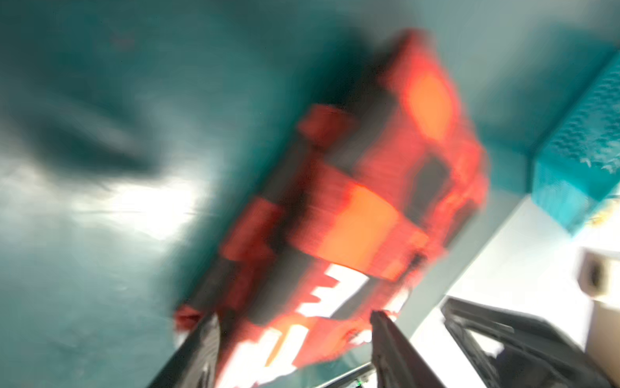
- I need to know if the spot at pixel (179, 13) is closer than 4 inches to the camera. Return a boolean.
- true
- Along the viewing direction, how far away is the spot at pixel (597, 197)?
- about 15.0 inches
- Is it the spot at pixel (248, 160) or the spot at pixel (555, 378) that's closer to the camera?
- the spot at pixel (248, 160)
- Assess if the spot at pixel (424, 181) is at a larger distance from the camera than the spot at pixel (480, 289). Return a boolean.
- false
- At what distance from the camera does the spot at pixel (493, 91) appear?
- about 8.9 inches
